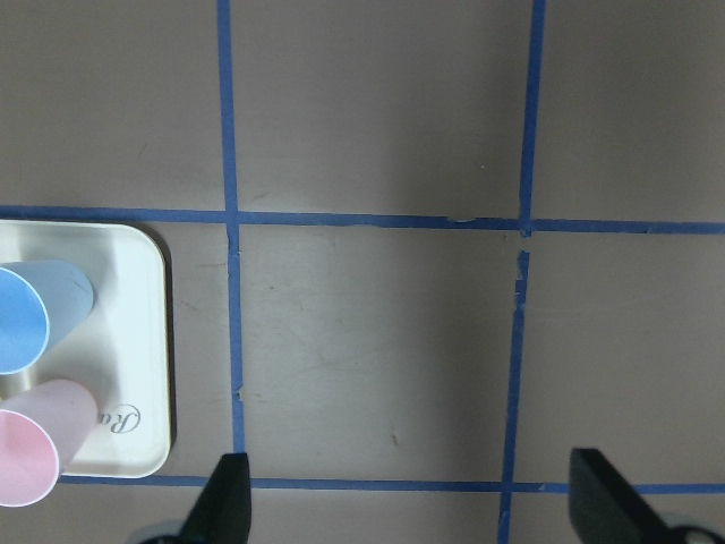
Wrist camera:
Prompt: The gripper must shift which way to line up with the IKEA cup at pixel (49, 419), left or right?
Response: left

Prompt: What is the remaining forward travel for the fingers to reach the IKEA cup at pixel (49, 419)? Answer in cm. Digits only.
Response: 21.5

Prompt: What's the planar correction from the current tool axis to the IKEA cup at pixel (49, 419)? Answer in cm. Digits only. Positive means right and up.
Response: -24.6, -7.5

